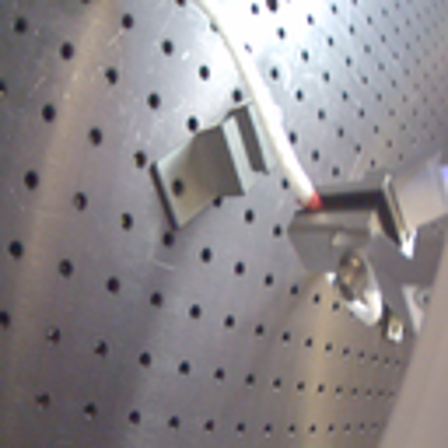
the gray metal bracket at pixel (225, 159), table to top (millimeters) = 29
